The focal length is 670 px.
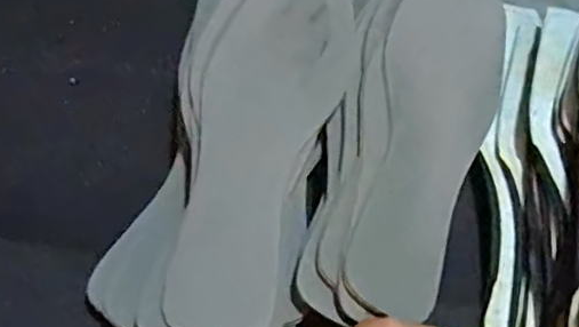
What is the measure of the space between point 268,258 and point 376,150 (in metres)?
0.098

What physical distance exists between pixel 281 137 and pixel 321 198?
0.146 feet

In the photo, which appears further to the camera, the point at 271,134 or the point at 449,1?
the point at 449,1

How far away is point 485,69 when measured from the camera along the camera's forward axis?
0.449 m

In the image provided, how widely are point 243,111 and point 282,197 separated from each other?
0.191ft

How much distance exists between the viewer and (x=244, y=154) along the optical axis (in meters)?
0.397

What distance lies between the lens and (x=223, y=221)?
377mm

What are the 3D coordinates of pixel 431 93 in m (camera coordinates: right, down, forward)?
(0.093, -0.046, 0.437)

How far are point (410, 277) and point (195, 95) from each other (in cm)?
17.1

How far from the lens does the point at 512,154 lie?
0.457 metres

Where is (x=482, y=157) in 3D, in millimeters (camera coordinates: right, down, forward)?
(134, -4, 462)

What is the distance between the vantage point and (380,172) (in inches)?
16.12

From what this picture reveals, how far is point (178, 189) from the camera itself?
40.6 cm

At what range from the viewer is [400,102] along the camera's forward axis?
16.95 inches

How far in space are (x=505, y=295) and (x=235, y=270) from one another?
0.554 ft

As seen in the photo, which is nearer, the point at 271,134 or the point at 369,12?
the point at 271,134

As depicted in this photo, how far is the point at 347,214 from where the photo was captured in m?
0.395

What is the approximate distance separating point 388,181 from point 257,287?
106mm

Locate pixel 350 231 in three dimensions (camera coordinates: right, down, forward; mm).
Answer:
(36, 40, 392)

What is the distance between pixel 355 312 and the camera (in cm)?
37.2
